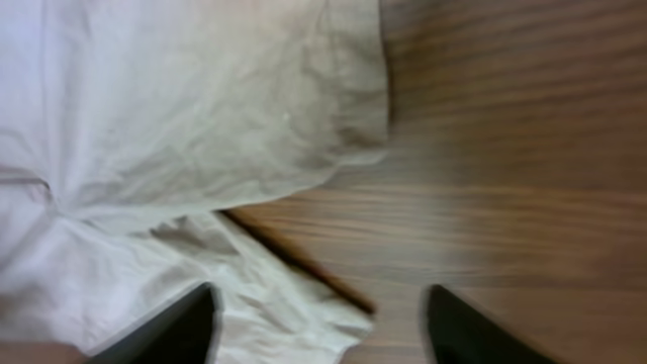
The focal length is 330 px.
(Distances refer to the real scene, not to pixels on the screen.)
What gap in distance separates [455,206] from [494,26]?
11.0 centimetres

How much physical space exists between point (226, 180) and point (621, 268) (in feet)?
0.916

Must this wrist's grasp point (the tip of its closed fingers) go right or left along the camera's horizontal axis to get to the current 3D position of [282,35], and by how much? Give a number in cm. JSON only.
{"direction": "left", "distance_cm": 2.3}

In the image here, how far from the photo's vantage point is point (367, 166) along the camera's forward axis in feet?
0.732

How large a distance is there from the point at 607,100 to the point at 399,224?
5.38 inches

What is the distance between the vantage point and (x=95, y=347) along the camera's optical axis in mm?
468

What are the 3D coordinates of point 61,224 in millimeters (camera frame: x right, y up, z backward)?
(-277, -47, -347)

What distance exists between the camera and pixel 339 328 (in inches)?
12.25

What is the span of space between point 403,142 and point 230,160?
0.128 meters

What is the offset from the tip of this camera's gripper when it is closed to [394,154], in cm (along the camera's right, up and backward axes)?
(4.9, 5.2, -11.9)

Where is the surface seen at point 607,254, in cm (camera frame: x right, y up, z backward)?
(18.4, -4.7, -20.9)

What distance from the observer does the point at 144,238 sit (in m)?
0.322

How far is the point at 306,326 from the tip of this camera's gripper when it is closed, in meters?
0.252

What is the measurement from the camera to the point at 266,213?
26.6cm

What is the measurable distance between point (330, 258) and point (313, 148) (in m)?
0.098

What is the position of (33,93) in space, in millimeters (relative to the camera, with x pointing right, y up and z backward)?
(-237, 72, -269)

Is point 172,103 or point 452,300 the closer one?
point 452,300

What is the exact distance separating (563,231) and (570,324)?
86mm

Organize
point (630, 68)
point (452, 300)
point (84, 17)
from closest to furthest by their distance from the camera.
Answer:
point (452, 300) < point (630, 68) < point (84, 17)

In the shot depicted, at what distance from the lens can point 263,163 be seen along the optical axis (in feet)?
0.799

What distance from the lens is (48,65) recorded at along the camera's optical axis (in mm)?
251

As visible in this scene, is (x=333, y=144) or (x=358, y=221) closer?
(x=333, y=144)

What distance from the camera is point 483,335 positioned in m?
0.063

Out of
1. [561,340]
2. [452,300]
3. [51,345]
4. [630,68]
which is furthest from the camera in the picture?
[51,345]

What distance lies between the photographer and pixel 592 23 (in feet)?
0.513

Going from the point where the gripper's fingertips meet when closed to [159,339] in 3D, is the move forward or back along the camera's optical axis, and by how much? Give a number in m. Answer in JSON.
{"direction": "back", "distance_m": 0.032}

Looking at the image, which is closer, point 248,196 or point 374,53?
point 374,53
